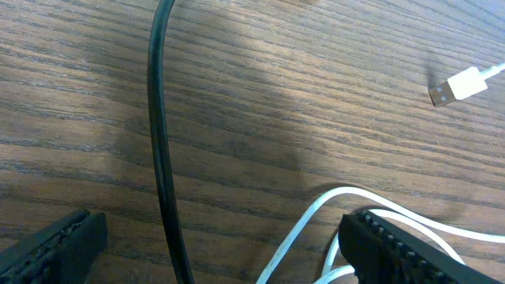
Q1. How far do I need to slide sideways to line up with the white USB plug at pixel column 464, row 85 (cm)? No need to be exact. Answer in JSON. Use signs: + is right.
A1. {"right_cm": 15}

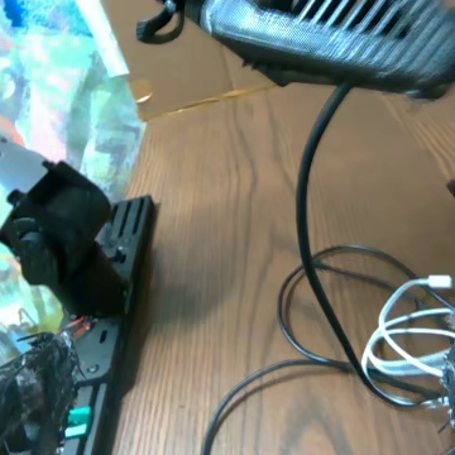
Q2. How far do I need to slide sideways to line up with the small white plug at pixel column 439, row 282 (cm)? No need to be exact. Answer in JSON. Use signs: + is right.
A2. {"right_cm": 17}

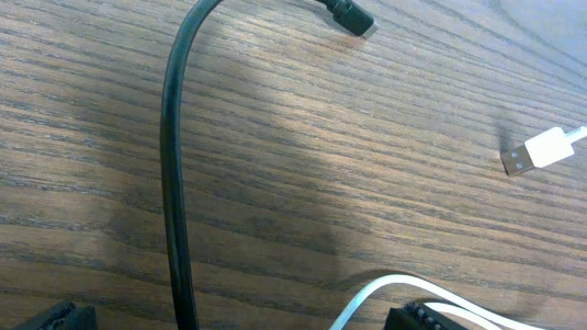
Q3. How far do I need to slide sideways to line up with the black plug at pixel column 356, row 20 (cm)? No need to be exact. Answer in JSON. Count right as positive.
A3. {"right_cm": 6}

